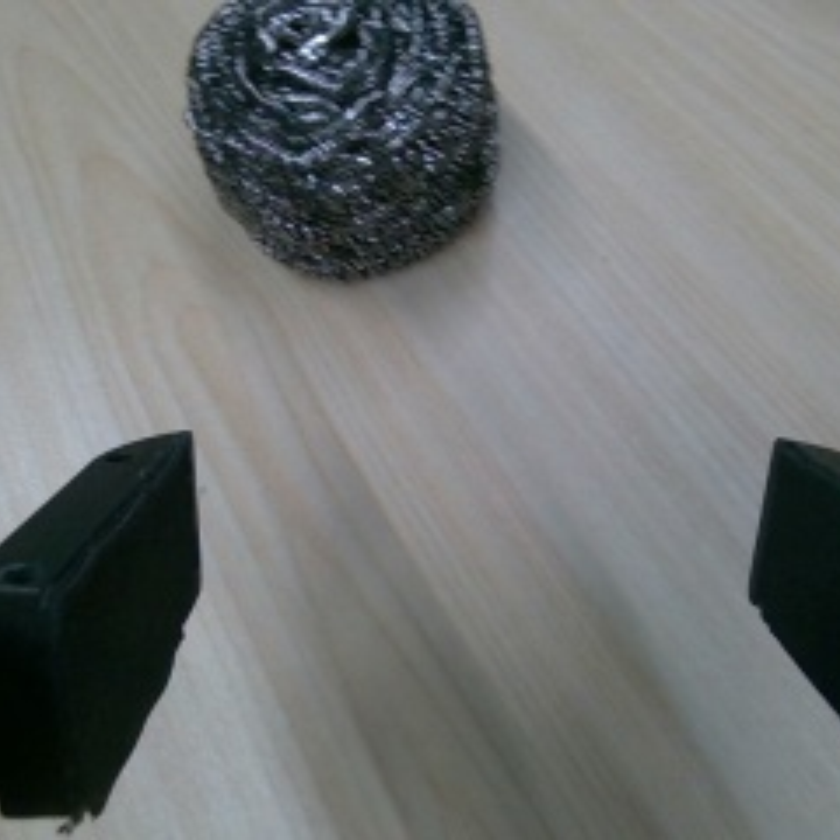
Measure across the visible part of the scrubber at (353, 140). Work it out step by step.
Actual size ≈ 5.4 cm
Edge pixels: (197, 140), (495, 140)
Size in pixels = 495 - 197 = 298 px
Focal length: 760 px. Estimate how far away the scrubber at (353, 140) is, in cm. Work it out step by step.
Depth = focal length · actual size / size in pixels = 760 · 5.4 / 298 = 13.8 cm
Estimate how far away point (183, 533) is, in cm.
8.8
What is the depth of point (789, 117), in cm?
16.6
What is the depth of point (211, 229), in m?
0.168
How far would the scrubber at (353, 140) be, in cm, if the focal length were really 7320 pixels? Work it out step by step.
Depth = focal length · actual size / size in pixels = 7320 · 5.4 / 298 = 132.6 cm
